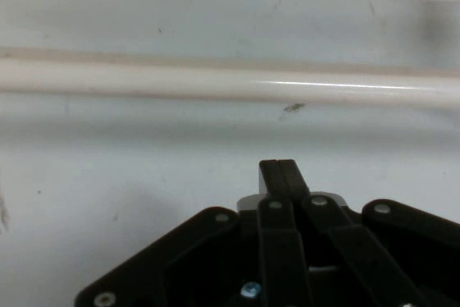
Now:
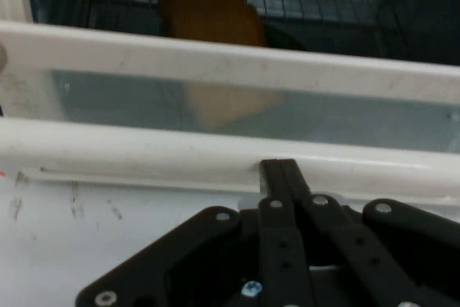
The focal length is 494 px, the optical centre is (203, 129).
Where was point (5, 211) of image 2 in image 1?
out of view
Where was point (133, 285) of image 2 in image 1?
on the gripper
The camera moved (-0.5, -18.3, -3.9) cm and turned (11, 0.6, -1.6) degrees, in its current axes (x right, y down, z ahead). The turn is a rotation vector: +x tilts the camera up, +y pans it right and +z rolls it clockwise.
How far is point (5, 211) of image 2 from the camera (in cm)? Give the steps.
In image 1: out of view, so can't triangulate
Depth by eye ≈ 47.5 cm
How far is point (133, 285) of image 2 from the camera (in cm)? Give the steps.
In image 1: it moves with the camera, so can't triangulate
Depth by eye ≈ 11.1 cm
